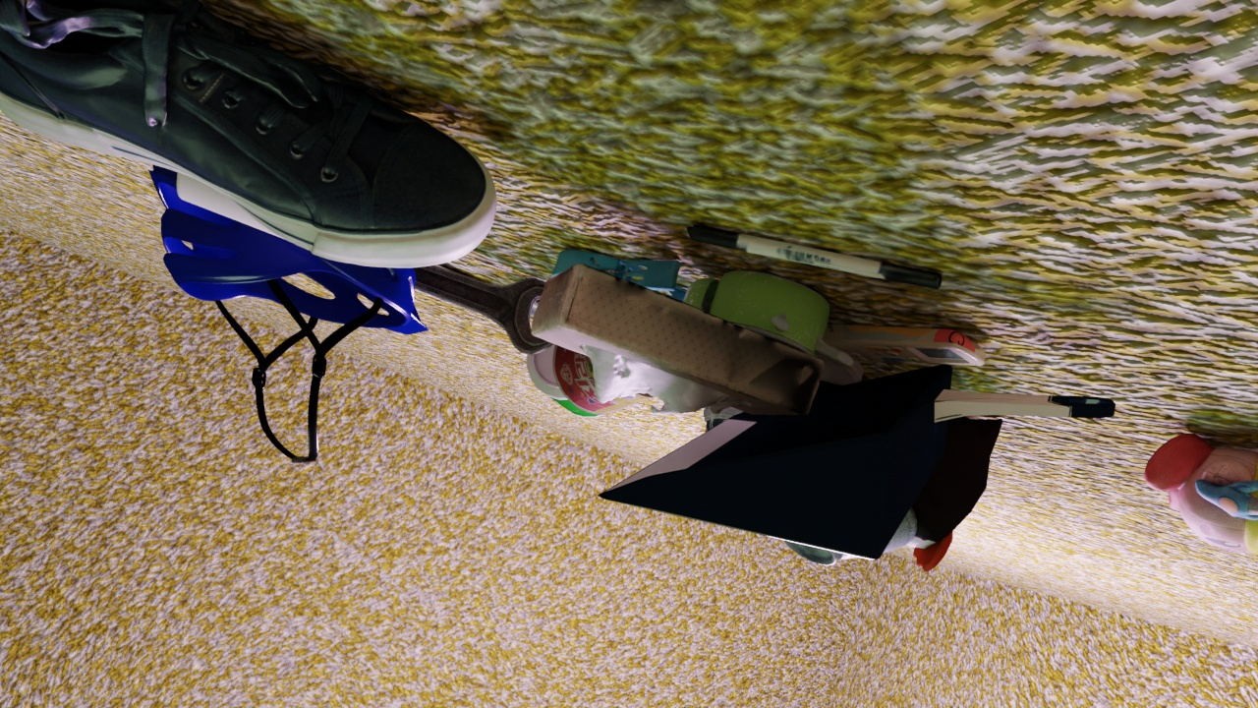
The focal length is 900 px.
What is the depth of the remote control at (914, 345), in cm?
63.2
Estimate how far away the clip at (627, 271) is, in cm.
69.7
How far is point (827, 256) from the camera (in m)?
0.521
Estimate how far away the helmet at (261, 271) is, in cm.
71.7
